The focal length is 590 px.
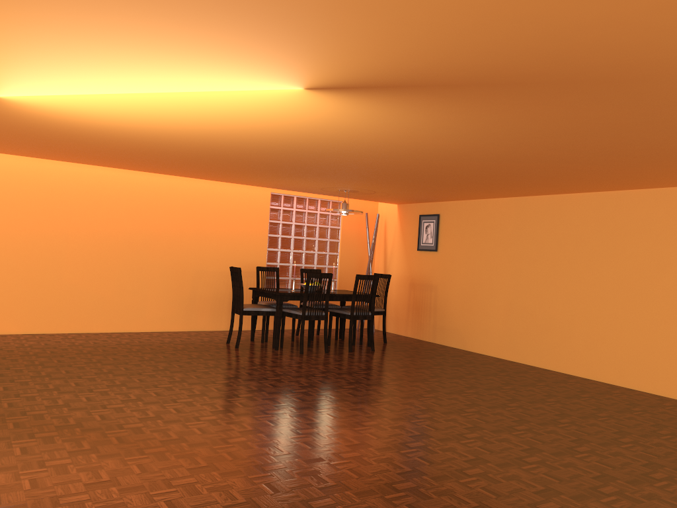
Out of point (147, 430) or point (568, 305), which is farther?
point (568, 305)

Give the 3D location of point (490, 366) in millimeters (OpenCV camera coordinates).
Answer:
(1478, 1092, 5712)

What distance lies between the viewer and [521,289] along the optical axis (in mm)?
6044

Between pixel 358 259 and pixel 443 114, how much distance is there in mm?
5182

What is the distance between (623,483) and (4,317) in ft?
18.1

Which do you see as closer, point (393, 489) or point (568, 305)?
point (393, 489)

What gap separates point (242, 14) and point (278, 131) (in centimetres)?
176

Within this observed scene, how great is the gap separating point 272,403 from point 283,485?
52.4 inches

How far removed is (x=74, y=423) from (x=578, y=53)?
9.69 feet

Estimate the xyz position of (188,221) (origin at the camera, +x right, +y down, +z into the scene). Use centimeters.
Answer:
(-172, -38, 673)

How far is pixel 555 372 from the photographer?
5610 millimetres

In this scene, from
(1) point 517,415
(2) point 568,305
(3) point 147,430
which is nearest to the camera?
(3) point 147,430

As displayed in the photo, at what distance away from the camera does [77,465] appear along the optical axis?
254 centimetres

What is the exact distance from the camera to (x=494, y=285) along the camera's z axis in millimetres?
6361

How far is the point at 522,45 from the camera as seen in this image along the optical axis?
1957mm

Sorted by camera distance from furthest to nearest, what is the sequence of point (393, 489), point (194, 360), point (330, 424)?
point (194, 360)
point (330, 424)
point (393, 489)

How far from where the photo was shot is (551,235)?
578 cm

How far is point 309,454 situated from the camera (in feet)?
9.38

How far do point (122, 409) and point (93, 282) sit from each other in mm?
3119

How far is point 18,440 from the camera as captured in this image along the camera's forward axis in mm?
2805

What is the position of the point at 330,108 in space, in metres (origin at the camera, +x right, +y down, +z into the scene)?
(-0.04, -0.73, 2.96)

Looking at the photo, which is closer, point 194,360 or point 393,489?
point 393,489

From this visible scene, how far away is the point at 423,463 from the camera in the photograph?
2.84 m
